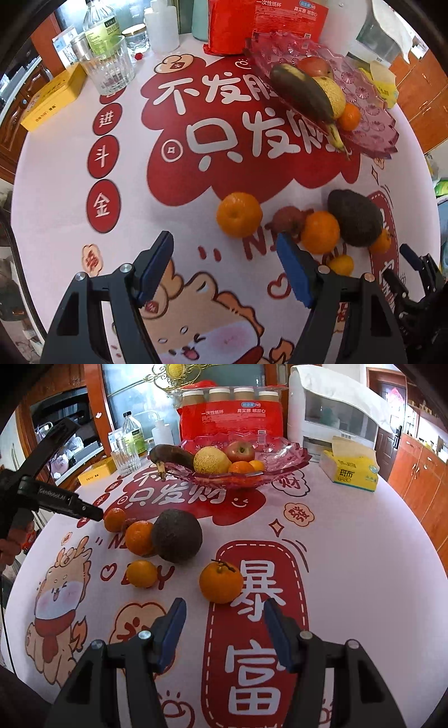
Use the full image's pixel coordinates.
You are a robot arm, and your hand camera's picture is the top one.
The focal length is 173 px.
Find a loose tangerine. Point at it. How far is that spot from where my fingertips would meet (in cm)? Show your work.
Where the fingertips would meet: pixel (222, 235), depth ≈ 13.1 cm
Loose tangerine: pixel (239, 214), depth ≈ 14.0 cm
Forward = object depth - fingertip depth = 14.0 - 13.1 = 0.9 cm
Right of the fingertips ≈ 1.4 cm
Down from the fingertips ≈ -1.5 cm
Total distance = √(forward² + right² + down²) = √(0.9² + 1.4² + (-1.5)²) = 2.2 cm
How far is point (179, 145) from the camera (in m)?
0.191
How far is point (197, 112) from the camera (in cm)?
20.7
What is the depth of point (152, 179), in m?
0.178
